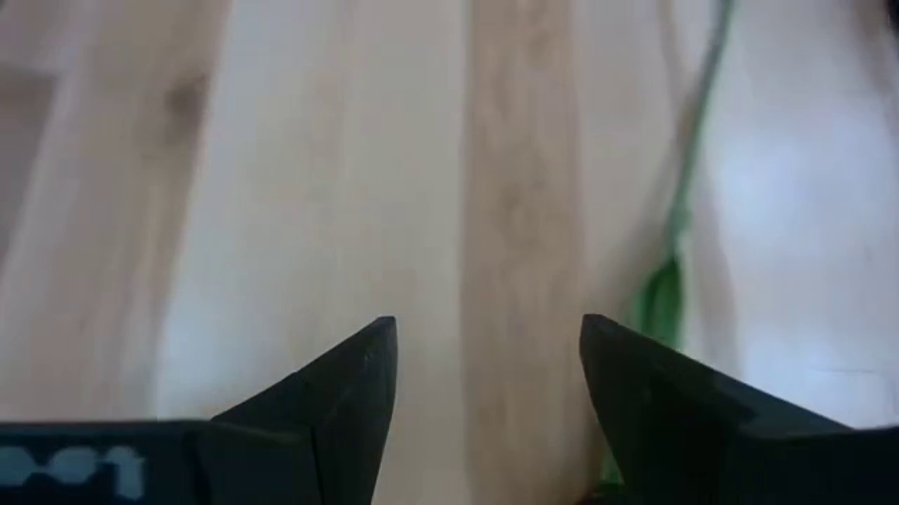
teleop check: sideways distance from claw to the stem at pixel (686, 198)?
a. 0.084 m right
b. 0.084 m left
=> a.
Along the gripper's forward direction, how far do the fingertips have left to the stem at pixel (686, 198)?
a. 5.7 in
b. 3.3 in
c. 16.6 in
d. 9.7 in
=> b.
